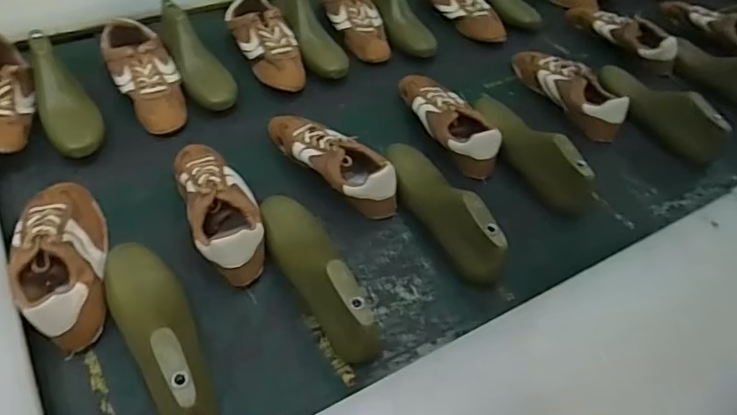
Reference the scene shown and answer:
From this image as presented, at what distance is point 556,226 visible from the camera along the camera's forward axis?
926 mm

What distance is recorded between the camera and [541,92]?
1.107 metres

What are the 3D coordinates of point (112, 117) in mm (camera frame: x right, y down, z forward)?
(-435, -152, 903)

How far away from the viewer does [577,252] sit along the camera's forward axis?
93.4 cm

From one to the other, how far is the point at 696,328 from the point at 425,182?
0.453 metres

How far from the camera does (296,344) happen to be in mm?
680

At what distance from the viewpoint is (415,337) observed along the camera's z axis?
72.0 centimetres

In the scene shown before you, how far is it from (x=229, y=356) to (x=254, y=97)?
1.658 ft

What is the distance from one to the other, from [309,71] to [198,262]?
464 millimetres

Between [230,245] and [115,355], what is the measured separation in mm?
188

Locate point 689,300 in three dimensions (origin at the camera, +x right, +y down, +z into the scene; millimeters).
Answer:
(475, 137, 852)

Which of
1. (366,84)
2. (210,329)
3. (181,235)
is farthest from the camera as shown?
(366,84)

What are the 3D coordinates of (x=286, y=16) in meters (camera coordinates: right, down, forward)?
(-0.166, -0.384, 1.087)

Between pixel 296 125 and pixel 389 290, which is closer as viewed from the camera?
pixel 389 290

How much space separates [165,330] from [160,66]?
0.544 m

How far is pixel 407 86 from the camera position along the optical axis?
1.018 meters

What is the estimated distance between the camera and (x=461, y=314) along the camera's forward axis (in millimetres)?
763

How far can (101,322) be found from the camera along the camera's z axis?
0.650 metres

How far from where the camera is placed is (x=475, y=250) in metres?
0.764

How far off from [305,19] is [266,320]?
0.636 meters

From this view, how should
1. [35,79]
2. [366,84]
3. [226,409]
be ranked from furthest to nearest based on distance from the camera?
[366,84]
[35,79]
[226,409]

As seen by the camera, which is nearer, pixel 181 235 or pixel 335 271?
pixel 335 271

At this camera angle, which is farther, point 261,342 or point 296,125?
point 296,125
